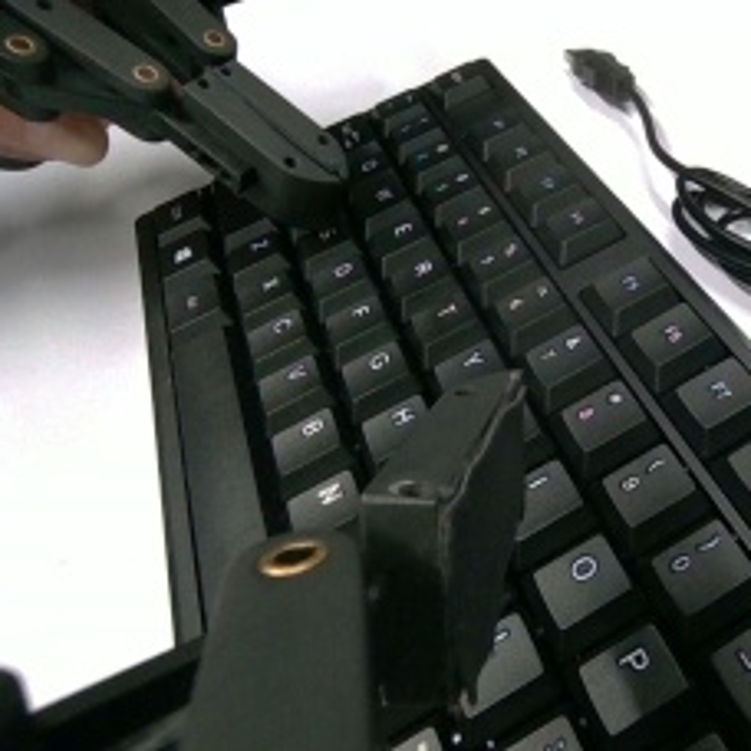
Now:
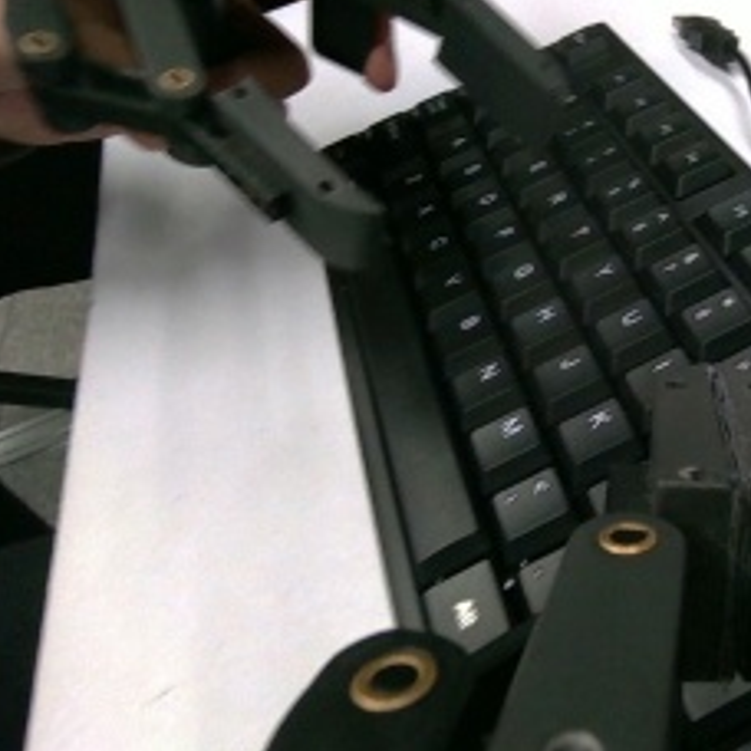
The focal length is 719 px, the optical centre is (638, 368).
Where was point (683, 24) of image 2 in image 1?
[575, 59]
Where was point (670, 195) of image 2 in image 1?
[552, 263]
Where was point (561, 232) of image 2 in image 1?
[425, 310]
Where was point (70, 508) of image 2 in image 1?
out of view
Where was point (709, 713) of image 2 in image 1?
out of view
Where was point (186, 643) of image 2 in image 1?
out of view
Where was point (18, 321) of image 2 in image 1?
out of view
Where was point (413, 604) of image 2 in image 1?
out of view
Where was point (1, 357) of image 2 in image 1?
out of view
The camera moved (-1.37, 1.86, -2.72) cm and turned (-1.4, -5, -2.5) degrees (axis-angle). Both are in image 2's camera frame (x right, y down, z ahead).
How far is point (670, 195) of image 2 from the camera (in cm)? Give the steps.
Match in image 1: (552, 263)
Lens distortion: small
With the camera's turn undone = (552, 263) rotated by (1.4, 5, 2.5) degrees = (620, 243)
Shift in x = 620 - 670 = -50 px
Pixels from centre = 620 - 638 = -18 px
Depth = (focal length × move right - pixels from centre × move ahead) / shift = (719 × (-1.37) - (-18) × (-2.72)) / (-50) = (-985.03 - 48.96) / (-50) = -1033.99 / (-50) = 20.7 cm
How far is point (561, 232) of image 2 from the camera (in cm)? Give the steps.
Match in image 1: (425, 310)
Lens distortion: small
With the camera's turn undone = (425, 310) rotated by (1.4, 5, 2.5) degrees = (494, 286)
Shift in x = 494 - 561 = -67 px
Pixels from centre = 494 - 638 = -144 px
Depth = (focal length × move right - pixels from centre × move ahead) / shift = (719 × (-1.37) - (-144) × (-2.72)) / (-67) = (-985.03 - 391.68) / (-67) = -1376.71 / (-67) = 20.5 cm
